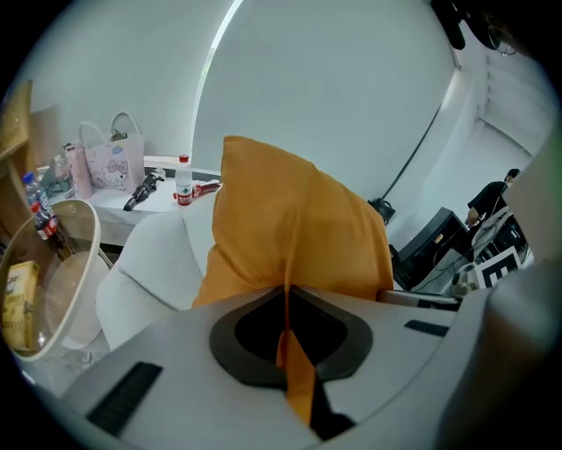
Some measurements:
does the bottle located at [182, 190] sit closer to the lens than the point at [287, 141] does yes
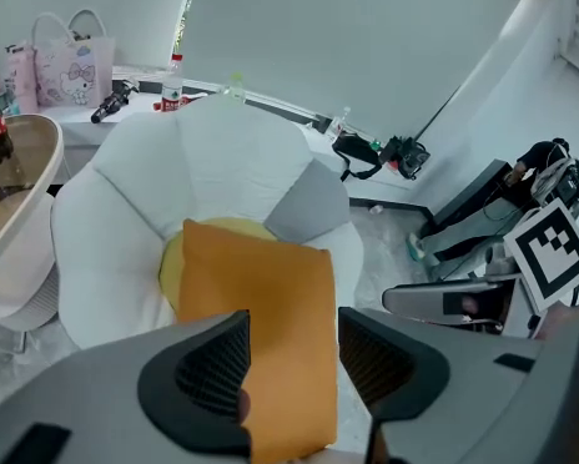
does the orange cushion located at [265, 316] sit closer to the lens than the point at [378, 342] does no
